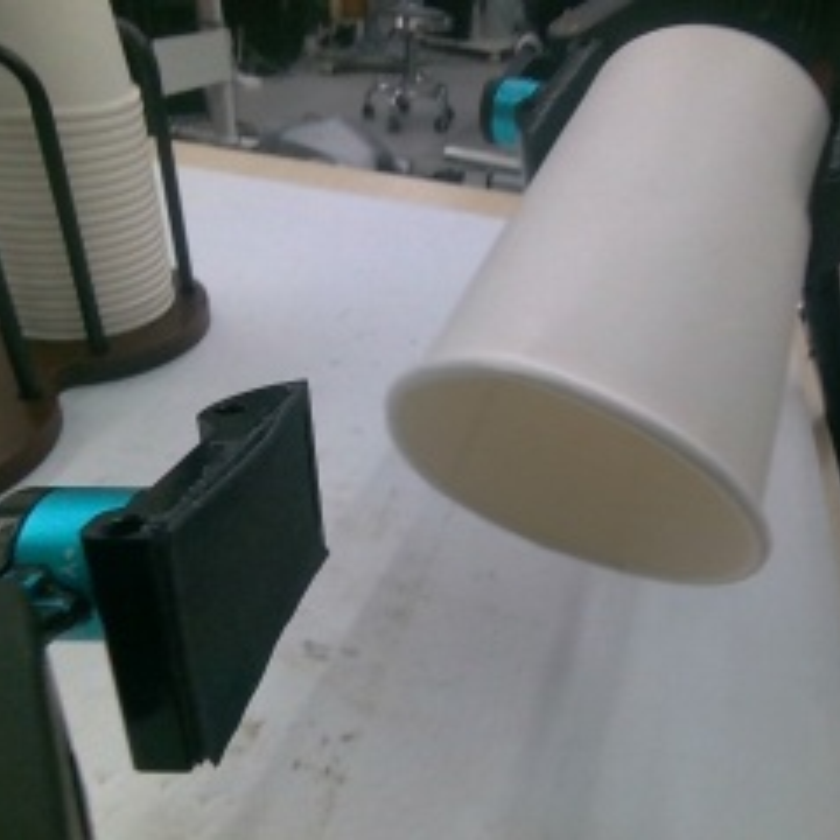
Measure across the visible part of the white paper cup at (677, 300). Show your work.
Actual span ~ 5.2 cm
Opposite edges: (478, 273), (793, 317)
Span in the image = sqrt((793 - 478)**2 + (317 - 273)**2) = 318 px
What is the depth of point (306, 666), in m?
0.218
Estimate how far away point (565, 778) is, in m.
0.197
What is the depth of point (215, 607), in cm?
7.6
